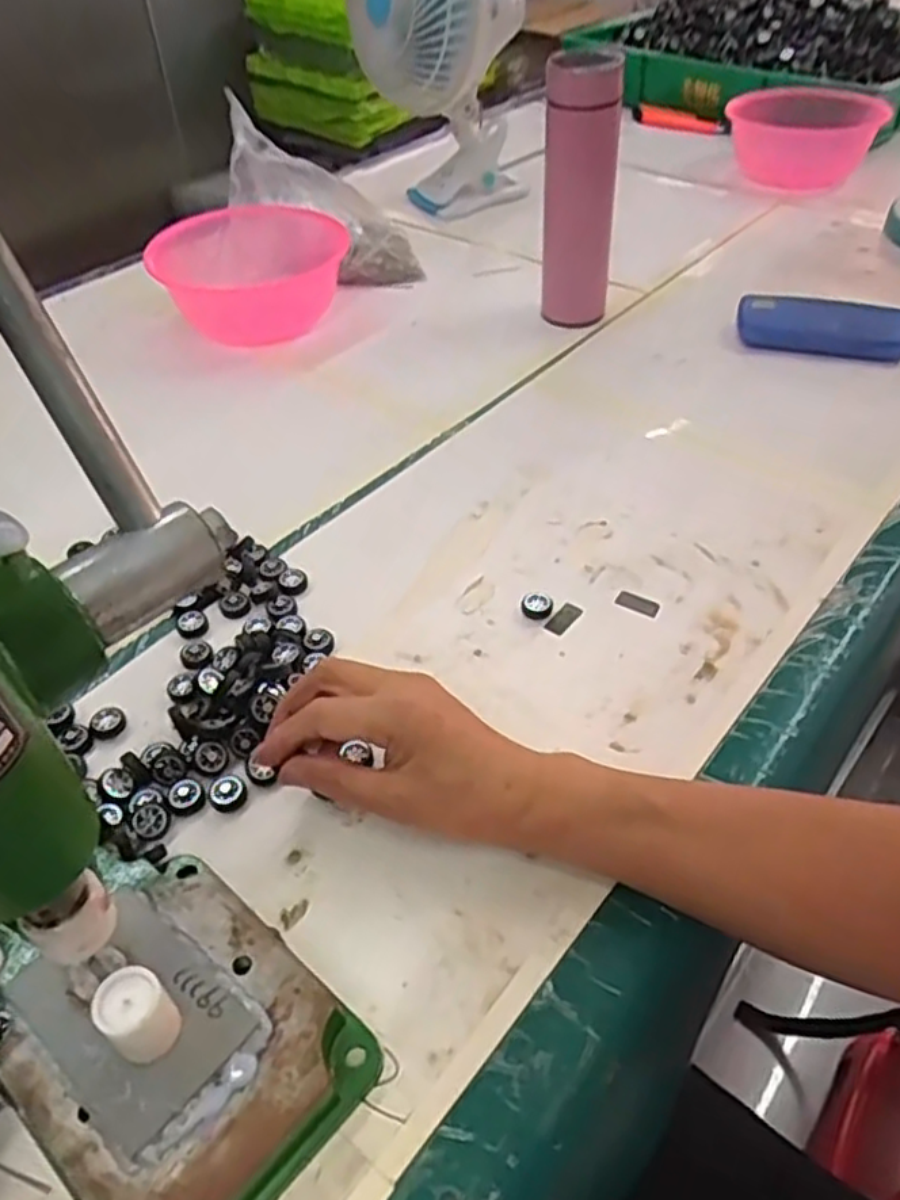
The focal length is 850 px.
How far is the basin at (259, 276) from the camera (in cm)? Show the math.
Edges: (143, 253), (347, 253)
Actual size ~ 21.6 cm
Apparent size = 347 - 143 = 204 px
Depth = focal length * actual size / apparent size = 850 * 21.6 / 204 = 90.0 cm
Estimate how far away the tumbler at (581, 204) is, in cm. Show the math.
Edges: (585, 48), (579, 327)
Actual size ~ 25.5 cm
Apparent size = sqrt((585 - 579)**2 + (327 - 48)**2) = 279 px
Depth = focal length * actual size / apparent size = 850 * 25.5 / 279 = 77.7 cm
